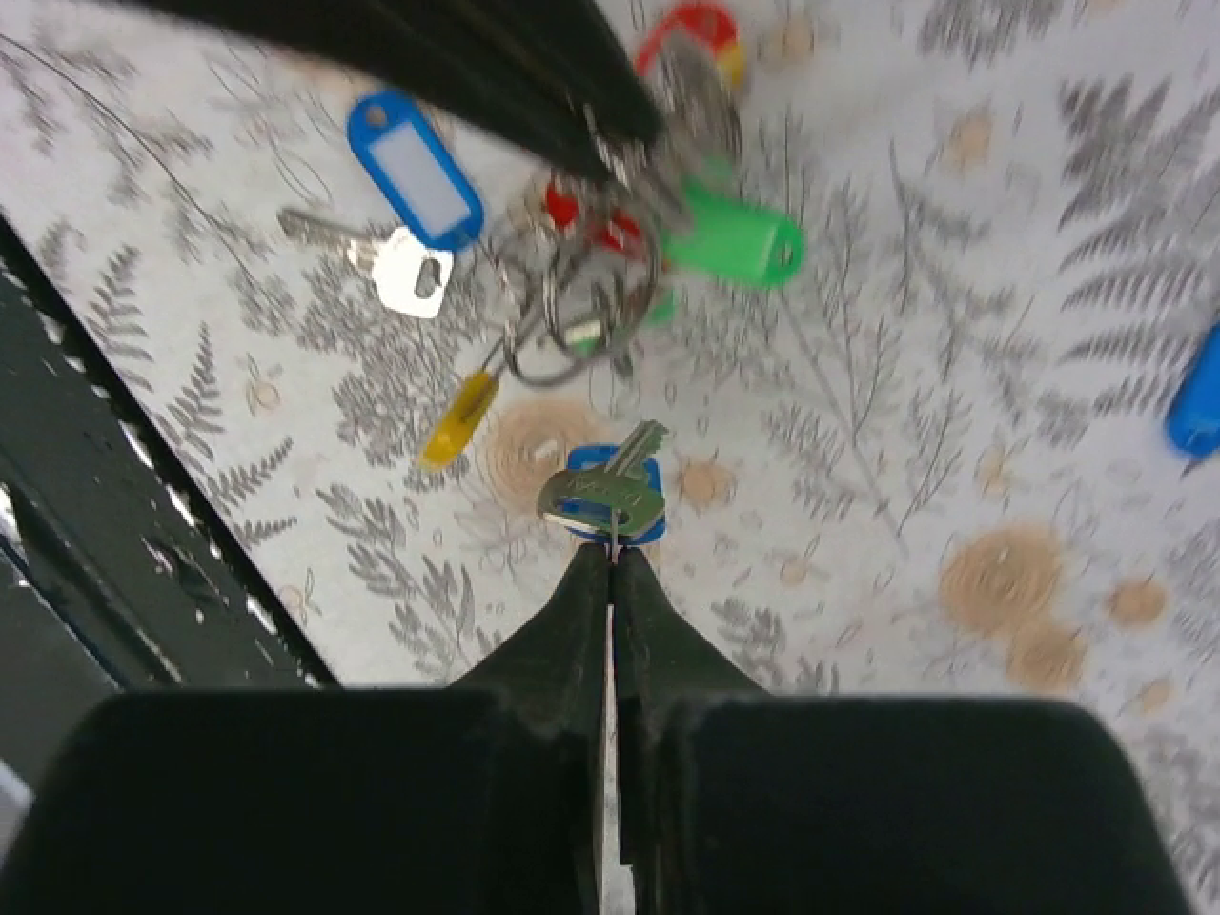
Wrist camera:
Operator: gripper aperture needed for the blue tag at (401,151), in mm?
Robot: 23
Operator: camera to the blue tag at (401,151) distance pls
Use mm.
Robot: 211
